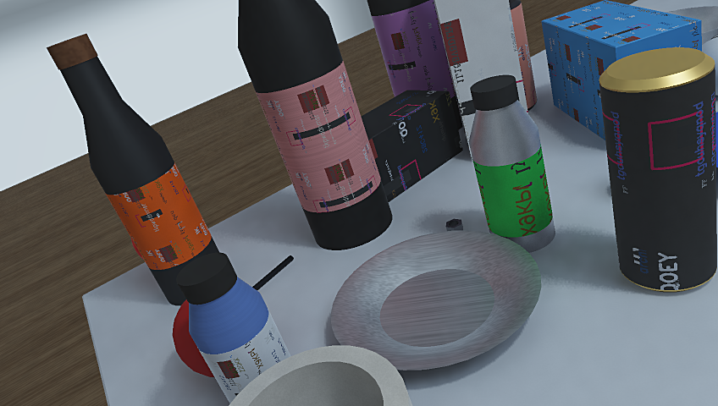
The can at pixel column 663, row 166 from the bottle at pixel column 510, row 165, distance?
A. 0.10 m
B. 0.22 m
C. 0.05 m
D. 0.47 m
A

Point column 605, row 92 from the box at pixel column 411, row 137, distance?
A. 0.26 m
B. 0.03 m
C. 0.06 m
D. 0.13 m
A

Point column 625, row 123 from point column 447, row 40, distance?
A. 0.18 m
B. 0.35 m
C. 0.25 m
C

